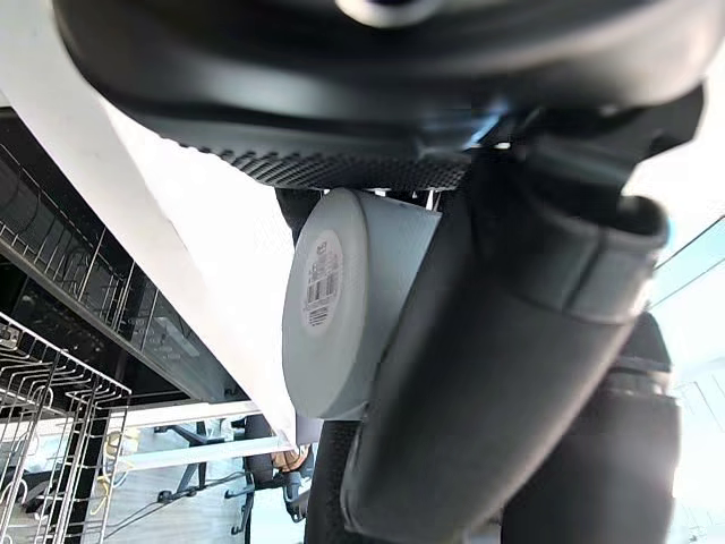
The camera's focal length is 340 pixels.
real distance point 317,156 to the barcode label at 323,282:
3 centimetres
nearer item, the barcode label at 323,282 vs point 317,156:
point 317,156
point 553,464 depth from viewpoint:
6 centimetres
point 316,366 depth value:
8 centimetres
larger camera distance point 589,459 or point 211,248:
point 211,248
depth to point 80,476:
52 centimetres
point 474,415 observed depth:
5 centimetres
range point 80,476 to point 553,464:
73 centimetres
